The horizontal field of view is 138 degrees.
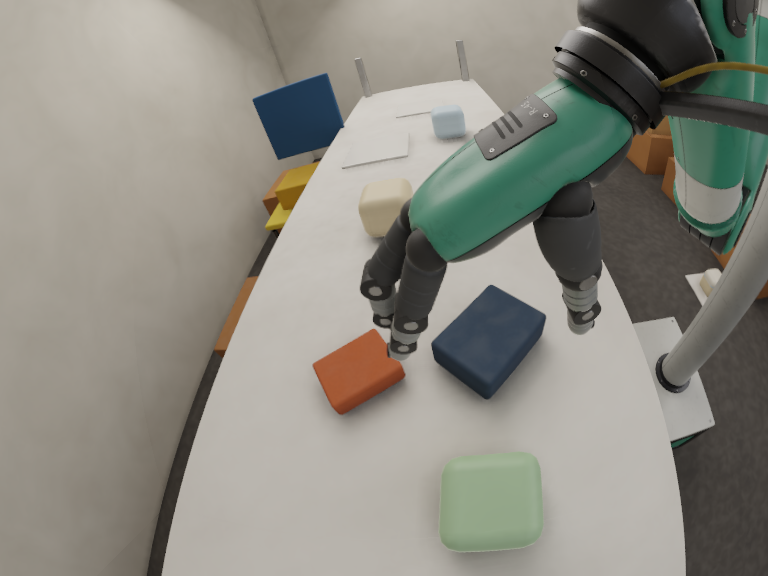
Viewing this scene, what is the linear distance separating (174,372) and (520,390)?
1.693m

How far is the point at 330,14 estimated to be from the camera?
227.1 centimetres

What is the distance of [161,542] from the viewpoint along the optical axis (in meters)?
0.942

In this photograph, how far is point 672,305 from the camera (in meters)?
1.192

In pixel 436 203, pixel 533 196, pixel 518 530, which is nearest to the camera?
pixel 533 196

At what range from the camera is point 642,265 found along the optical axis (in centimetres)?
141.4

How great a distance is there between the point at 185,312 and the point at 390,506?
5.457ft

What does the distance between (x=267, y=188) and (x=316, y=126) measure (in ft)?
3.737

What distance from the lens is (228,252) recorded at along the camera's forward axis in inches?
78.92

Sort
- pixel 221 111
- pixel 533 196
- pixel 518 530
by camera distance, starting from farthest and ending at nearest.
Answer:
1. pixel 221 111
2. pixel 518 530
3. pixel 533 196

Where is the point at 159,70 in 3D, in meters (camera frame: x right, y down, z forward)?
(-1.347, -1.305, 1.263)

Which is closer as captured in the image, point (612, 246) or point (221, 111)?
point (612, 246)

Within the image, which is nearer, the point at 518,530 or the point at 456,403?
the point at 518,530

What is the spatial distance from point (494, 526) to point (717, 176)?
382mm

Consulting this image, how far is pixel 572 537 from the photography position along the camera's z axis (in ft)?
0.905

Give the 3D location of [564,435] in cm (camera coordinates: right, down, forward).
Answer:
(26.2, 21.4, 37.9)

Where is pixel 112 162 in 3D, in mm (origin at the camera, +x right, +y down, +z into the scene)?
(-1324, -612, 1074)

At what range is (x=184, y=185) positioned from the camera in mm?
1595

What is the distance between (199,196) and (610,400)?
215.9cm

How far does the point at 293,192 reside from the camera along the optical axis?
1.556m

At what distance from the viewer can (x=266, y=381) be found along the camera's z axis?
574 mm

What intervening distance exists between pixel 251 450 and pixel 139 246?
4.515 ft
